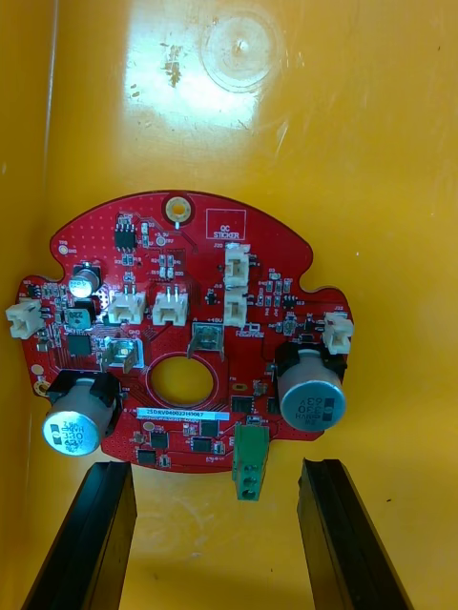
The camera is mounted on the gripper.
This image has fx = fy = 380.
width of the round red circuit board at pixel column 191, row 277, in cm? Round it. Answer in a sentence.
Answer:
To fit around the round red circuit board at pixel column 191, row 277, the fingers should spread 9cm.
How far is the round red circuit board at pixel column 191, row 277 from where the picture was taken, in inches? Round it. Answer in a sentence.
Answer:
The distance between the lens and the round red circuit board at pixel column 191, row 277 is 4in.
